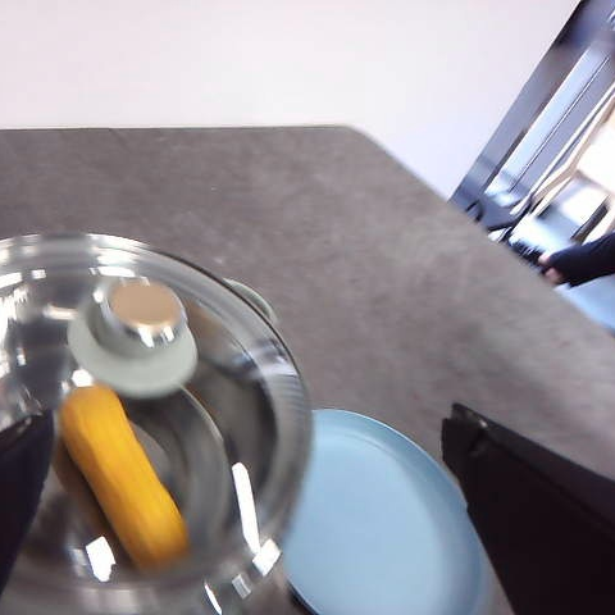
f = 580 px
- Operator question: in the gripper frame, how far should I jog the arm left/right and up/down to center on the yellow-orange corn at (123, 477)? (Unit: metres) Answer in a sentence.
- To center the yellow-orange corn at (123, 477) on the tool axis, the gripper moves 0.070 m left and 0.128 m down.
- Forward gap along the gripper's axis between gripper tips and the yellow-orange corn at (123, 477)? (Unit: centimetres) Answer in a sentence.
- In the gripper's forward direction, the gap from the tips to the yellow-orange corn at (123, 477) measures 15.2 cm.
